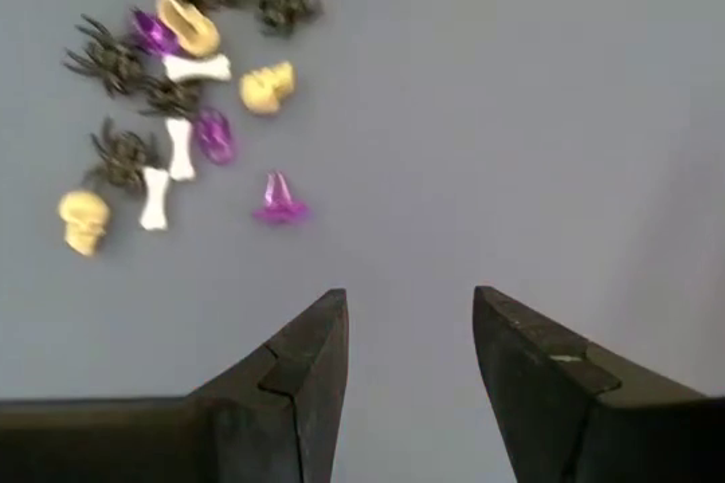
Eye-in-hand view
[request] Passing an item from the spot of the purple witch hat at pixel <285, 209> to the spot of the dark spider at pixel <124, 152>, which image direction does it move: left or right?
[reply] left
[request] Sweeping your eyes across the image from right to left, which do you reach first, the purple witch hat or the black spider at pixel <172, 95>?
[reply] the purple witch hat
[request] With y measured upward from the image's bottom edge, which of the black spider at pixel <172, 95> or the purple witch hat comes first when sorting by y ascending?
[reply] the purple witch hat
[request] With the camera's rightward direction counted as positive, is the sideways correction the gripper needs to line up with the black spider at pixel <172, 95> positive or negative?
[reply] negative
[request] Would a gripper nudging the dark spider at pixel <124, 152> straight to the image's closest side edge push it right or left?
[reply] left
